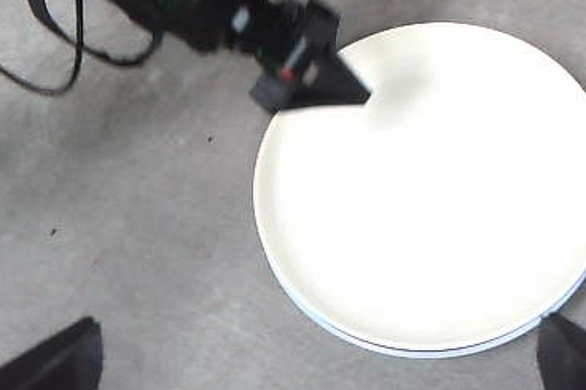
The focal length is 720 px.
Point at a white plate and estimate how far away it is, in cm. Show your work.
Location: (432, 217)
Edges: (309, 316), (562, 69)
Size in the image = sqrt((562 - 309)^2 + (316 - 69)^2) = 354 px
Physical size ≈ 20.7 cm
Depth = focal length * physical size / size in the image = 720 * 20.7 / 354 = 42.1 cm
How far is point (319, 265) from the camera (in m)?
0.417
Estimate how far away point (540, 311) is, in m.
0.371
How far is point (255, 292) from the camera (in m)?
0.430
